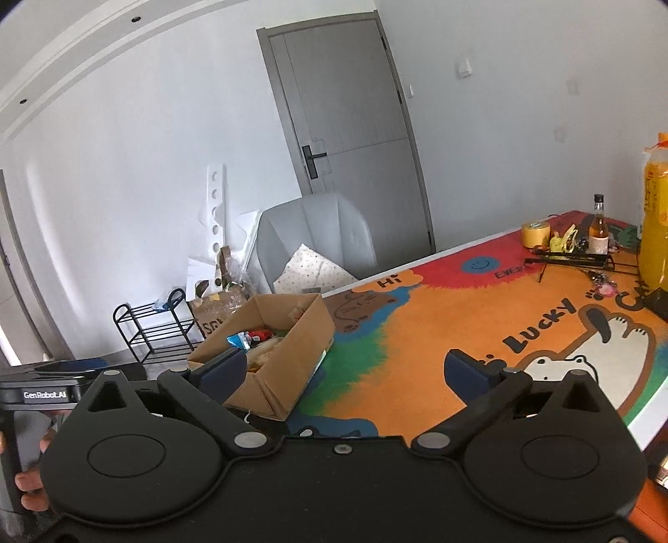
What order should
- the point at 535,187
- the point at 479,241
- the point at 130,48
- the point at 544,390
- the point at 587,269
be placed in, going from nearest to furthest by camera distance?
the point at 544,390, the point at 587,269, the point at 479,241, the point at 535,187, the point at 130,48

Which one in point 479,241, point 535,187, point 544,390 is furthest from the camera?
point 535,187

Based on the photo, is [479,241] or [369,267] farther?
[369,267]

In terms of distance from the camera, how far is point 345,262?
52.37 inches

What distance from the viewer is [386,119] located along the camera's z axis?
200.1cm

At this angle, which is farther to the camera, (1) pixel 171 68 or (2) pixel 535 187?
(1) pixel 171 68

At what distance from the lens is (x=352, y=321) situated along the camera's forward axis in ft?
2.031

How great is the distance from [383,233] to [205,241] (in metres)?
1.293

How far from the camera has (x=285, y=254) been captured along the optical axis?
1289 mm

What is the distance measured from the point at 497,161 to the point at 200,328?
6.572 feet

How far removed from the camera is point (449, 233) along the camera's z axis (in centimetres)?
205.5

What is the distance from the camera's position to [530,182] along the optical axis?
43.39 inches

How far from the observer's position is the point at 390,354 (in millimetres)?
495

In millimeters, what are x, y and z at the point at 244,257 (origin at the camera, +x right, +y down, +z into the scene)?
(-641, -116, 1969)

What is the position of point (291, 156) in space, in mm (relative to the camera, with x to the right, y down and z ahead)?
(-349, -804, 1973)

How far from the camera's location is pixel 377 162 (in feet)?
6.894

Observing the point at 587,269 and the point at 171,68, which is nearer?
the point at 587,269

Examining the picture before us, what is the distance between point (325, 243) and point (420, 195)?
121.9cm

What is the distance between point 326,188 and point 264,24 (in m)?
1.326

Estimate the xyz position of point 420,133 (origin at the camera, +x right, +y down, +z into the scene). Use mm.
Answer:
(531, -978, 1946)

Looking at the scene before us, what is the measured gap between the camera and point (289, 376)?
41.5 centimetres

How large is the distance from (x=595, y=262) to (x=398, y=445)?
70.0 centimetres

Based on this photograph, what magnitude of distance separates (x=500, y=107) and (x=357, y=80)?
116.2 centimetres
